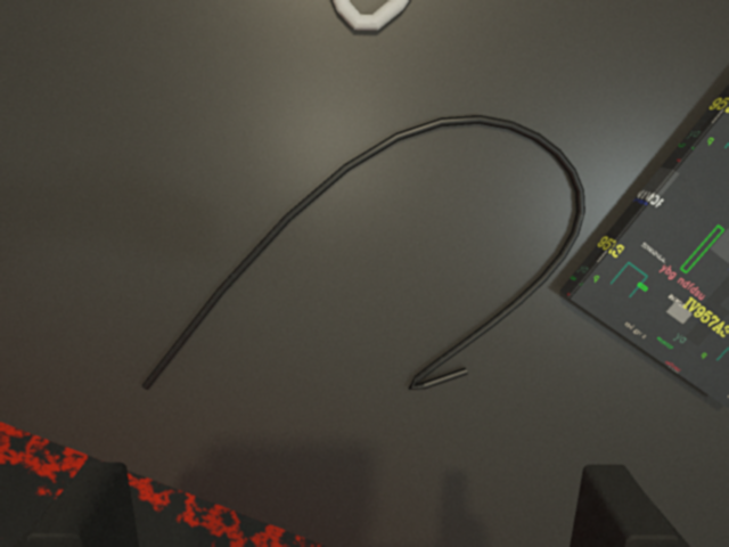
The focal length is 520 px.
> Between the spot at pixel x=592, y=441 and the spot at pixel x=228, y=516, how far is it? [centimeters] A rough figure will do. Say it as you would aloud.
sixty-three centimetres
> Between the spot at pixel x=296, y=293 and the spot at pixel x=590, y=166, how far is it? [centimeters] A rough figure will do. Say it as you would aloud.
fifteen centimetres
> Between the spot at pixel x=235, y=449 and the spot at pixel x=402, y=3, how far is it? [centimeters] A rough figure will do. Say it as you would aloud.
twenty-three centimetres
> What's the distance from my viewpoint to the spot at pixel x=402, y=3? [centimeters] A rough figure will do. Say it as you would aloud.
twenty-one centimetres
